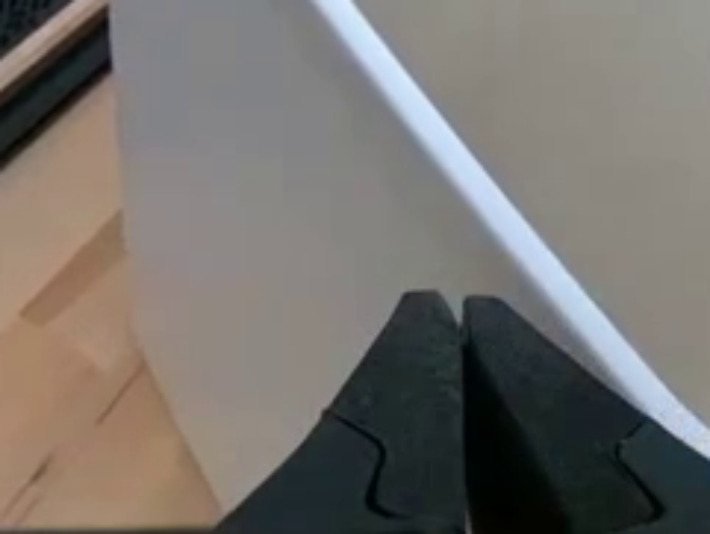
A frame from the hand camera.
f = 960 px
In terms of distance from the camera, does point <425, 411> exceed point <151, 441>? Answer: no
Is it more than 90 cm from the camera to point <54, 358>? Answer: no
the depth at point <434, 287>? Measure in cm. Answer: 14 cm
Can you tell if point <575, 385> is more than 4.3 cm away from the camera? Answer: yes
Calculate the distance from point <101, 234> to point <313, 505>. Measure in cm. Answer: 38 cm
How far does point <101, 234> lie from the point of view of this shot? Measure in cm. Answer: 43 cm
Please give distance of point <425, 411> from point <54, 358>. Measure in cm. Answer: 35 cm
how far is it point <434, 287> to point <151, 441>
Measure in cm. Answer: 28 cm
